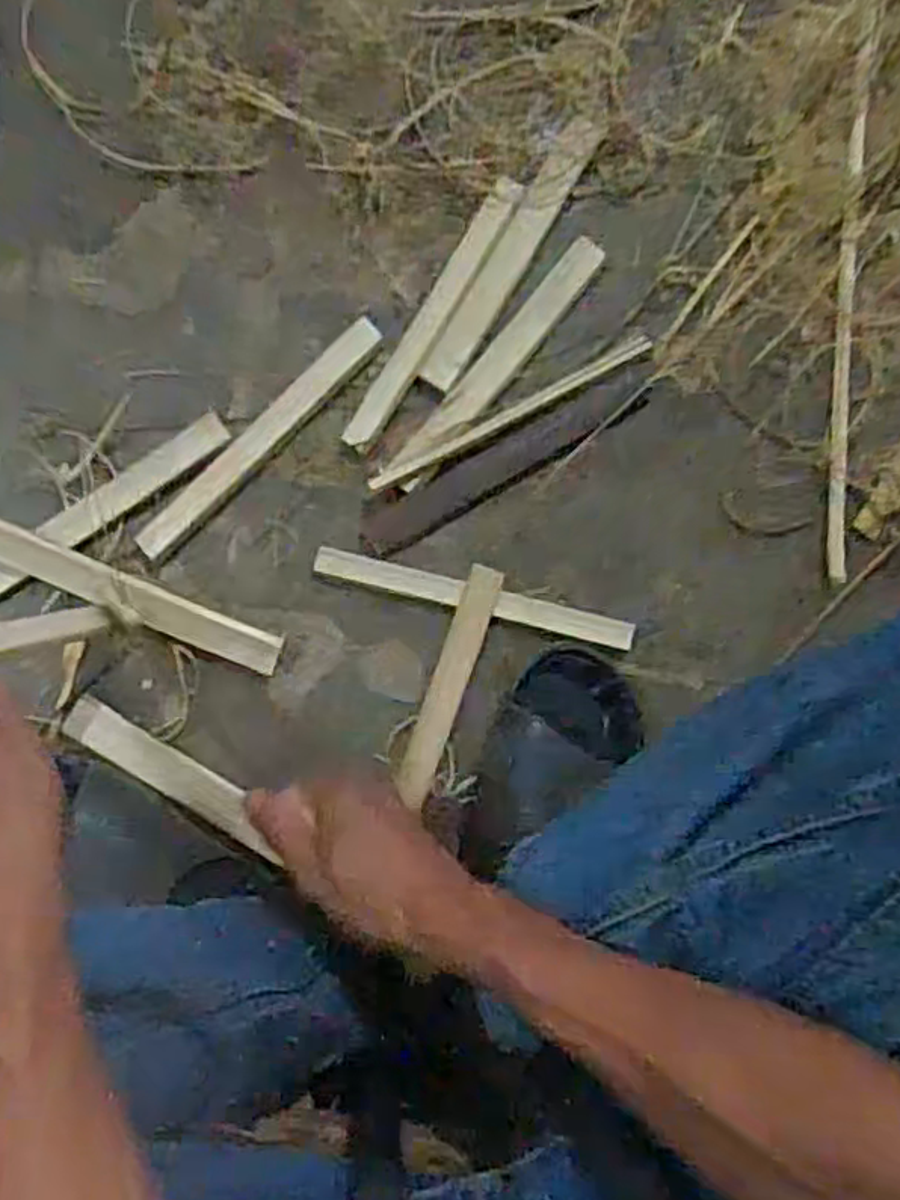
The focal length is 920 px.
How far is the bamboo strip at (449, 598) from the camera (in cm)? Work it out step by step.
Edges: (314, 558), (634, 638)
Physical size ~ 22.7 cm
Size in pixels = sqrt((634 - 314)**2 + (638 - 558)**2) = 330 px
Distance from the camera = focal length * physical size / size in pixels = 920 * 22.7 / 330 = 63.3 cm
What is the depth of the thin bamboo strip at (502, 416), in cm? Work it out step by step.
Edges: (369, 489), (652, 342)
Physical size ~ 21.8 cm
Size in pixels = sqrt((652 - 369)**2 + (489 - 342)**2) = 319 px
Distance from the camera = focal length * physical size / size in pixels = 920 * 21.8 / 319 = 62.9 cm
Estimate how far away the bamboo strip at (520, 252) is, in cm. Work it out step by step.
Edges: (590, 120), (432, 387)
Physical size ~ 21.8 cm
Size in pixels = sqrt((590 - 432)**2 + (387 - 120)**2) = 310 px
Distance from the camera = focal length * physical size / size in pixels = 920 * 21.8 / 310 = 64.7 cm
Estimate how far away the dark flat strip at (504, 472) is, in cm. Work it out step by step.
Edges: (360, 542), (652, 378)
Physical size ~ 23.2 cm
Size in pixels = sqrt((652 - 360)**2 + (542 - 378)**2) = 335 px
Distance from the camera = focal length * physical size / size in pixels = 920 * 23.2 / 335 = 63.7 cm
